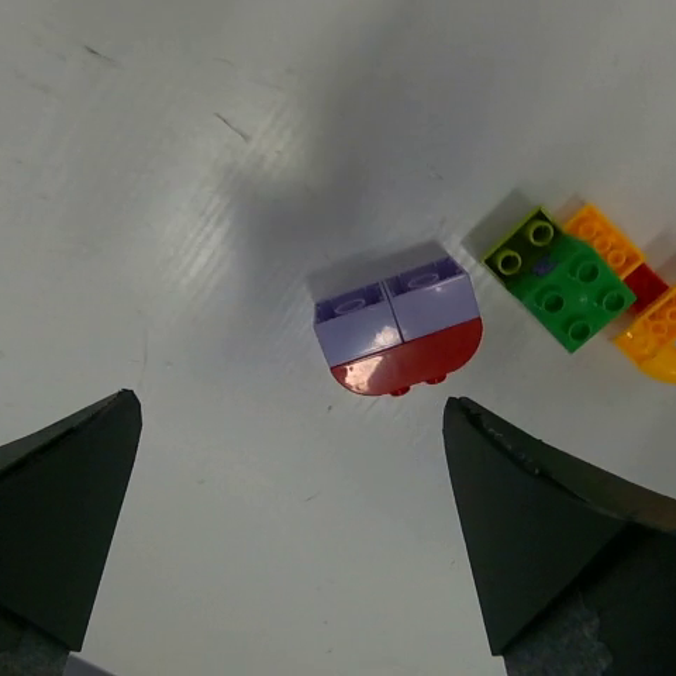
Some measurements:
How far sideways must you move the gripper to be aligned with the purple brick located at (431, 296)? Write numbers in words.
right by two inches

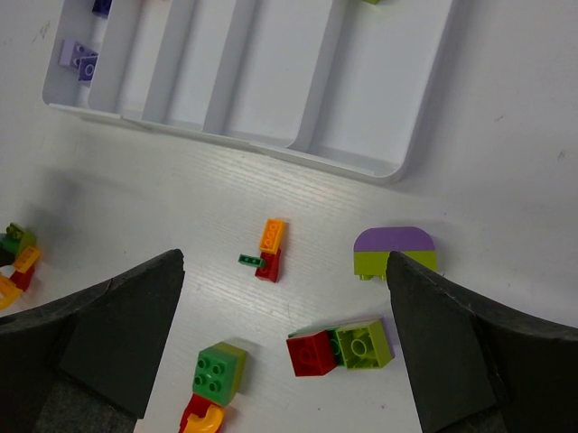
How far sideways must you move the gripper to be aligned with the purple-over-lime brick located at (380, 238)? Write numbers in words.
right by three inches

